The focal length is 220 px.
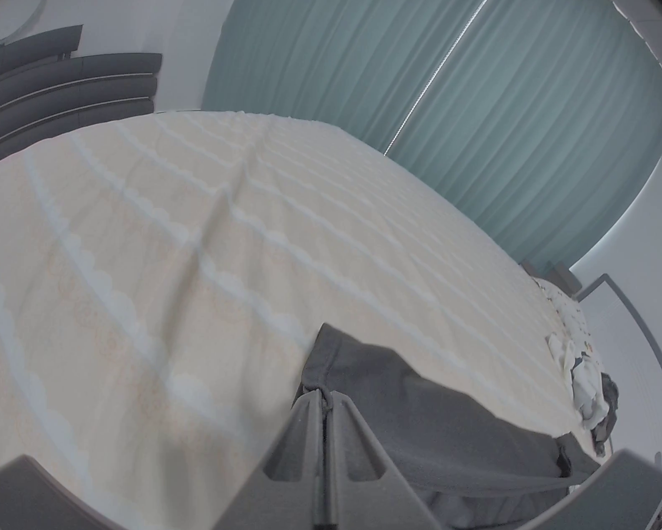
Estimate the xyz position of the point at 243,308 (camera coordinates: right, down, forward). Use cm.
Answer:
(-6.3, 3.1, 14.6)

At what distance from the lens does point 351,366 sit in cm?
14.1

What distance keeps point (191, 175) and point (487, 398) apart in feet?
1.474

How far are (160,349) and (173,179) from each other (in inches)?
8.16

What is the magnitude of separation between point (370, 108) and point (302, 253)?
1481 mm

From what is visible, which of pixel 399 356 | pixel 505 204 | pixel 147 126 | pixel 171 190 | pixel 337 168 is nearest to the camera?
pixel 399 356

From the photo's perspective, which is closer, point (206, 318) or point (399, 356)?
point (206, 318)

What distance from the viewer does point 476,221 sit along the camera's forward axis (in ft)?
4.526

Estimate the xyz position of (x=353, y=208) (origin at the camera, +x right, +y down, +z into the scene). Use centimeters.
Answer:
(3.7, -9.3, 35.2)

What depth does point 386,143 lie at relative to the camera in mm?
1342

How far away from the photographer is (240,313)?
0.466ft

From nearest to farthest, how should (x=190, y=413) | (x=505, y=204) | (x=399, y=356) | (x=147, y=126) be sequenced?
(x=190, y=413)
(x=399, y=356)
(x=147, y=126)
(x=505, y=204)

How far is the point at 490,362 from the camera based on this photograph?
244 mm

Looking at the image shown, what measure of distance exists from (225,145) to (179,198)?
0.641ft

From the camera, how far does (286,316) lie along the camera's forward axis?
0.158m

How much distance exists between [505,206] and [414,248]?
143.8 centimetres

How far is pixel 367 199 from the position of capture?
0.413 metres

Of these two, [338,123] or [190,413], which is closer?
[190,413]

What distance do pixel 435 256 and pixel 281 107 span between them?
166.0cm

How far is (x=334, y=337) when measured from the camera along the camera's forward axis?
0.156 meters

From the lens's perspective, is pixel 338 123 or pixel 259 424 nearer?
pixel 259 424

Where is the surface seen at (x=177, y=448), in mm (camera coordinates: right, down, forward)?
(-76, 90, 69)

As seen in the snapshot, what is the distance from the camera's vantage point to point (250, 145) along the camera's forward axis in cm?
35.6
